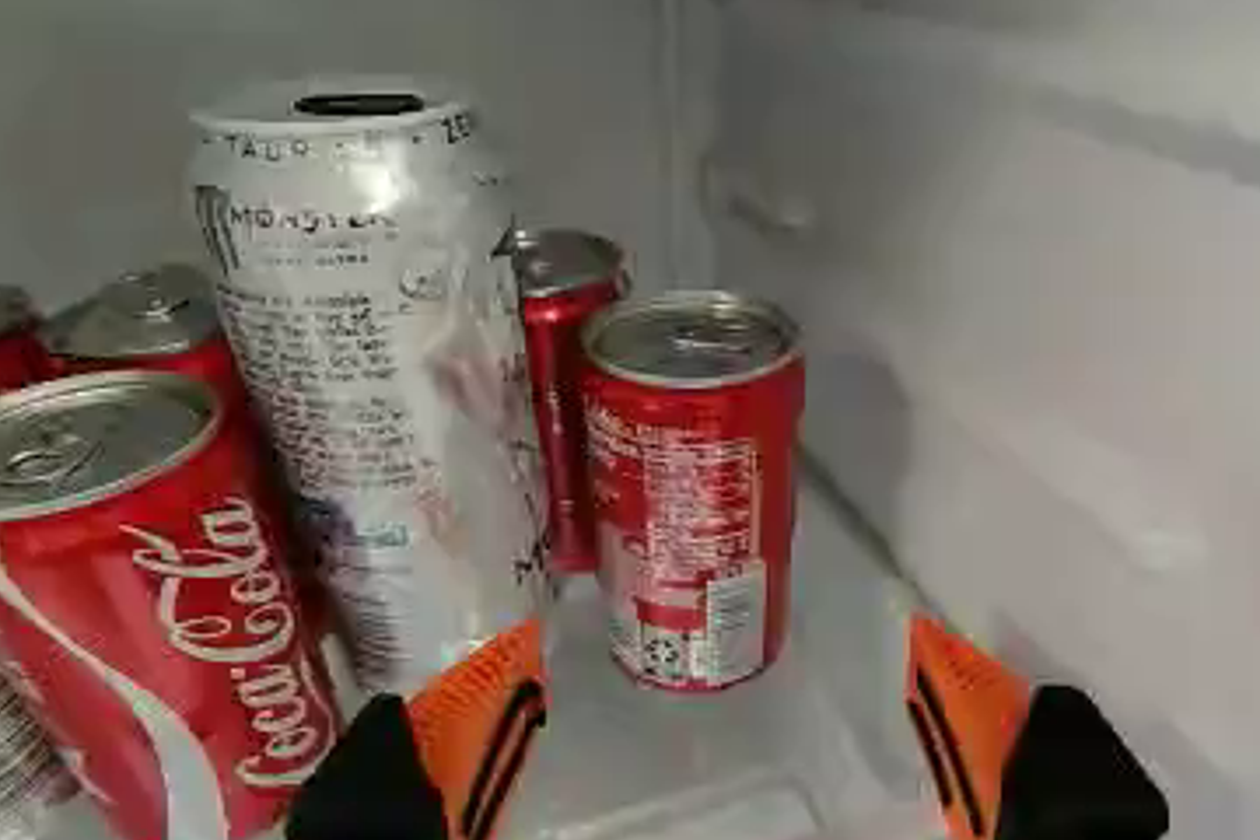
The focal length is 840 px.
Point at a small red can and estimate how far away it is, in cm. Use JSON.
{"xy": [694, 495], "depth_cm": 20.7}
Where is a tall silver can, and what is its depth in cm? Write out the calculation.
Location: (369, 379)
Edges: (255, 407), (520, 339)
Size in the image = √((520 - 255)² + (407 - 339)²) = 274 px
Actual size ≈ 6.0 cm
Depth = focal length · actual size / size in the image = 840 · 6.0 / 274 = 18.4 cm
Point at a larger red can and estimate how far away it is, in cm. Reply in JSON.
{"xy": [134, 621], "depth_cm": 16.0}
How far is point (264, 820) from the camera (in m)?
0.199
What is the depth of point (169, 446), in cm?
16.4
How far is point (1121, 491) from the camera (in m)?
0.194
